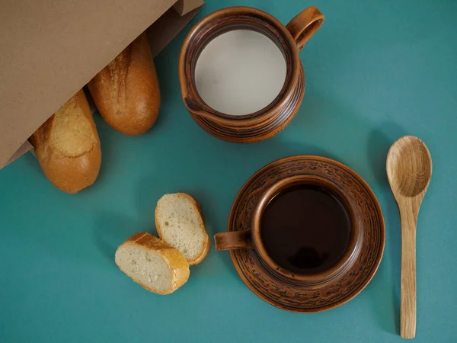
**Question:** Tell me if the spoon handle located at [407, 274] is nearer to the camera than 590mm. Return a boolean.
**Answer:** false

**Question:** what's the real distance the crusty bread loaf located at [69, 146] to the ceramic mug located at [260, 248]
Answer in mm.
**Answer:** Taking depth into account, the crusty bread loaf located at [69, 146] and the ceramic mug located at [260, 248] are 241mm apart.

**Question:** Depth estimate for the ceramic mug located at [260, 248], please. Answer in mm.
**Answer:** From the lens, the ceramic mug located at [260, 248] is about 631mm away.

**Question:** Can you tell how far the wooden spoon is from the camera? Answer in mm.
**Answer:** The photo places the wooden spoon at a depth of 742mm.

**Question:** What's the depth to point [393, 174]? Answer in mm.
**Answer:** In camera coordinates, point [393, 174] has a depth of 746mm.

